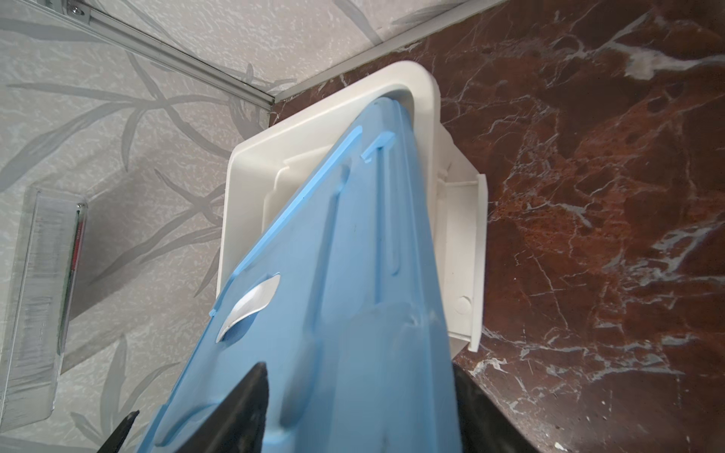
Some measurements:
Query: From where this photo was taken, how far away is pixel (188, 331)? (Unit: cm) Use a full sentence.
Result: Relative to the camera, pixel (188, 331) sits at a depth of 66.1cm.
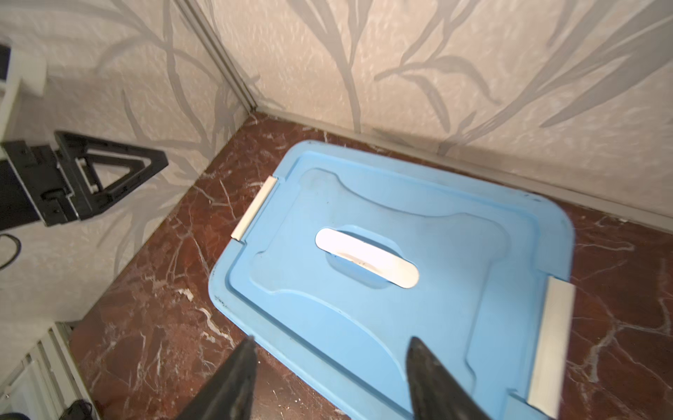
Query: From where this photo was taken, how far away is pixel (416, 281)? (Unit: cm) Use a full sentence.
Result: Relative to the camera, pixel (416, 281) sits at a depth of 22.5cm.
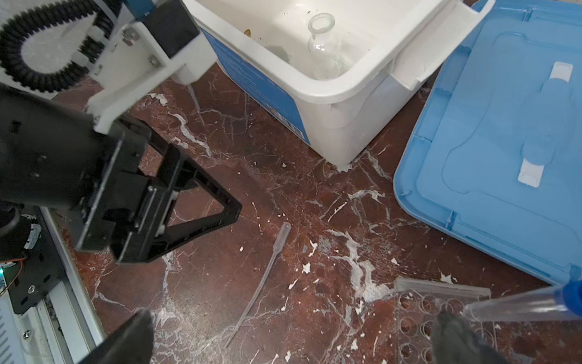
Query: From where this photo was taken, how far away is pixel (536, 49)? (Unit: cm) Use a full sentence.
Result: Relative to the camera, pixel (536, 49) sits at a depth of 35.2cm.
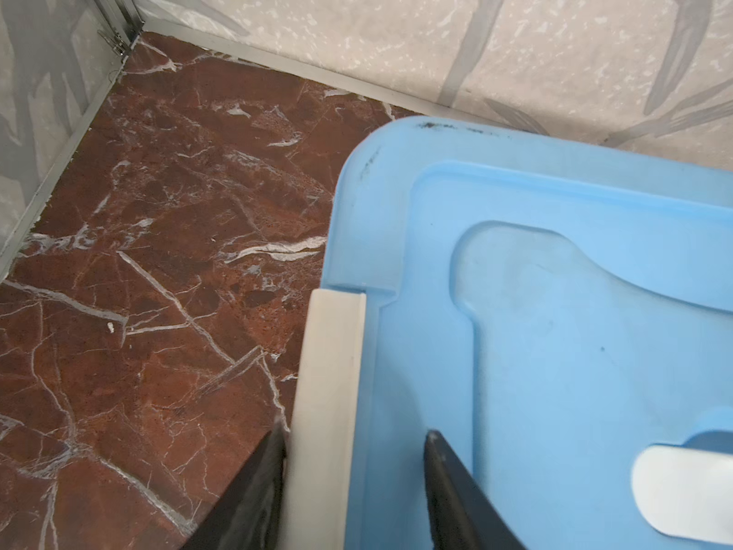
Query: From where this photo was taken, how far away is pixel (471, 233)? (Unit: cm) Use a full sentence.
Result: Relative to the camera, pixel (471, 233) sits at a depth of 12.1cm.
